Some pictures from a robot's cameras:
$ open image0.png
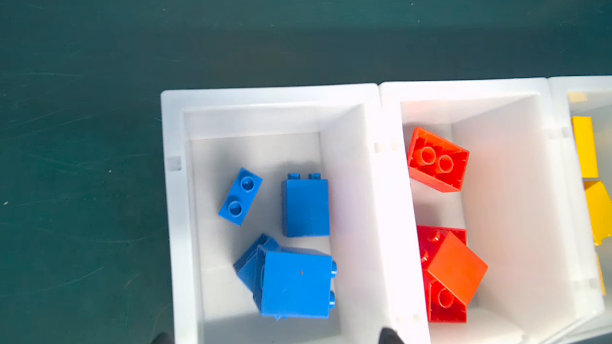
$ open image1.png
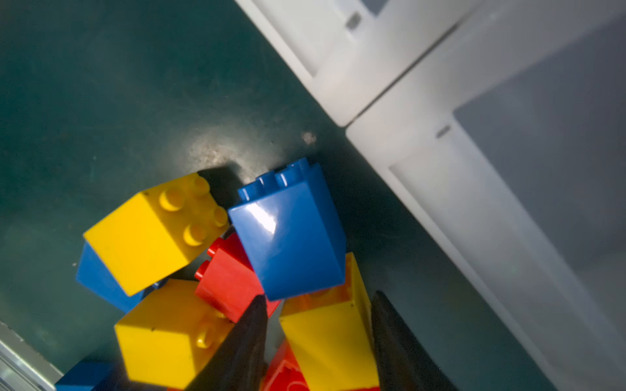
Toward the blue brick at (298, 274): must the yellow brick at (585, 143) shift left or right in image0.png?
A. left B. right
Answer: A
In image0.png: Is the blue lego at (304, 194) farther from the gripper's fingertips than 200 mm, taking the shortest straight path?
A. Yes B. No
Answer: B
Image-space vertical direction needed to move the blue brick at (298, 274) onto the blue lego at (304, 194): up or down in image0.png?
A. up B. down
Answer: A
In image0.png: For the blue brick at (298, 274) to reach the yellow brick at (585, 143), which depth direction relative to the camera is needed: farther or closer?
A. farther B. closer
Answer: A
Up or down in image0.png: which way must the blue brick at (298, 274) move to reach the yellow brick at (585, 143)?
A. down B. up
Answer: B
